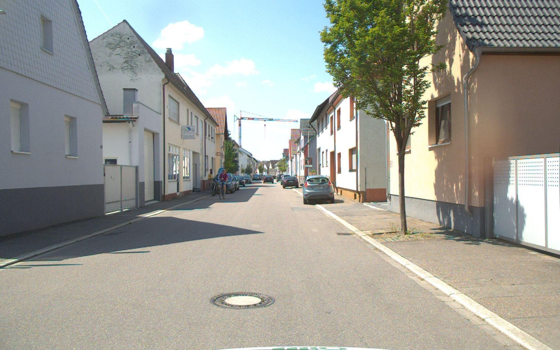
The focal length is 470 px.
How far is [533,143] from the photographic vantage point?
10907 millimetres

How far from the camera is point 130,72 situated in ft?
89.9

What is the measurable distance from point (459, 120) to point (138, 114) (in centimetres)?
1559

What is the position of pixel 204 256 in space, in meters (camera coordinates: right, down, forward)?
(-1.51, 1.52, 8.89)

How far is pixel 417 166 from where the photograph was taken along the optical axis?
50.3 feet

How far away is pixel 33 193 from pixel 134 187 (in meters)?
9.01

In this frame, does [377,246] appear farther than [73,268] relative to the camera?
Yes

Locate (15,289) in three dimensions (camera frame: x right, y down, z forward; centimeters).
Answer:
(-375, 156, 655)

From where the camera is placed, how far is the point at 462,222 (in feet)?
38.9

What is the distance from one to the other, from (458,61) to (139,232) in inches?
375

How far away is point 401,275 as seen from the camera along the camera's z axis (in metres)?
7.37

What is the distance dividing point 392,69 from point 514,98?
286 cm

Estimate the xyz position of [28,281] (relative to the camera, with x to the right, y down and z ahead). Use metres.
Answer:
(-3.88, 1.57, 7.12)

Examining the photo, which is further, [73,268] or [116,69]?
[116,69]

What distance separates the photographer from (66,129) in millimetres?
15354

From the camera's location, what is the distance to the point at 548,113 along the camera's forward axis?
10928 mm

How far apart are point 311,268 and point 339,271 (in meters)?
0.53

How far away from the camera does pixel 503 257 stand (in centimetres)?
830

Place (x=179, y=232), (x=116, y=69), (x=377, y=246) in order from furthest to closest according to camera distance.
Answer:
(x=116, y=69) → (x=179, y=232) → (x=377, y=246)

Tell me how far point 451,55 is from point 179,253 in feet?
27.7

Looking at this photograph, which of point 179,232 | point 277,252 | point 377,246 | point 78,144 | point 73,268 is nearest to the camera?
point 73,268

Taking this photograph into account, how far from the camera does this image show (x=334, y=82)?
518 inches

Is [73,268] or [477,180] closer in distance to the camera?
[73,268]
